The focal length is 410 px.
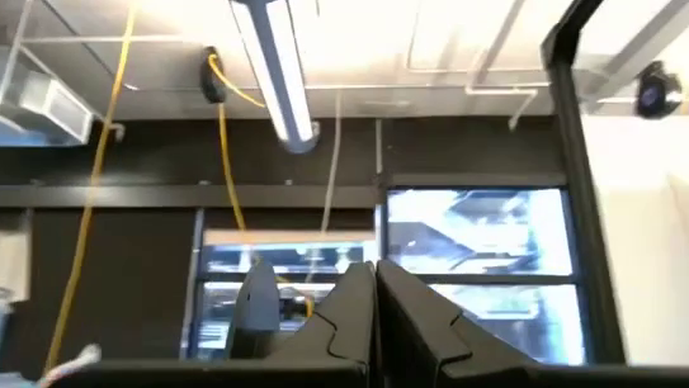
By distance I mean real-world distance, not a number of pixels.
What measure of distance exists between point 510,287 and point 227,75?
2.84 m

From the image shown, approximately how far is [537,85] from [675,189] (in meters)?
1.18

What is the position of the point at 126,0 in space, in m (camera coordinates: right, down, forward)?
(-1.332, -1.179, 2.462)

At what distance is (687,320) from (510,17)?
7.024ft

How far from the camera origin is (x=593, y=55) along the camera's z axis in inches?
114.86

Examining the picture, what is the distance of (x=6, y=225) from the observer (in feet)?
10.95

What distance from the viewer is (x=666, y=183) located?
9.701ft

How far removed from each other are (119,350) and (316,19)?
2833 mm

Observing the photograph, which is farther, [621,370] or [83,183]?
[83,183]

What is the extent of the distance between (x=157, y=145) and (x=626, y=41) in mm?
3681

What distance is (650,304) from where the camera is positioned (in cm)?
266.8

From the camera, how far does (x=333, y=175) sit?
140.57 inches

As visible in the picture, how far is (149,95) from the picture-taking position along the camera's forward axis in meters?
3.33

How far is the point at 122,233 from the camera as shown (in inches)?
132.63

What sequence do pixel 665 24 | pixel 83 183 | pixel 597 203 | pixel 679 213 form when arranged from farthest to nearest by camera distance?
1. pixel 83 183
2. pixel 679 213
3. pixel 665 24
4. pixel 597 203

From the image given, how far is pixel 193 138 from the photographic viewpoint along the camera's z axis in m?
3.67

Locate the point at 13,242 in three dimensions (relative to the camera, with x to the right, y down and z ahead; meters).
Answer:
(-2.777, 0.409, 3.293)

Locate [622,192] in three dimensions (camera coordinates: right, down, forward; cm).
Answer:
(202.1, -1.2, 304.8)

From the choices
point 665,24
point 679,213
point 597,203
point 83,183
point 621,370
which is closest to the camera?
point 621,370

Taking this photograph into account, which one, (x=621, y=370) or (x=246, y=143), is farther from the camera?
(x=246, y=143)

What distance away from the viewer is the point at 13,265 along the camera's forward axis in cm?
323.3

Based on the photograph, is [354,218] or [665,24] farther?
[354,218]

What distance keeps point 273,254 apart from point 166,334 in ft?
3.43
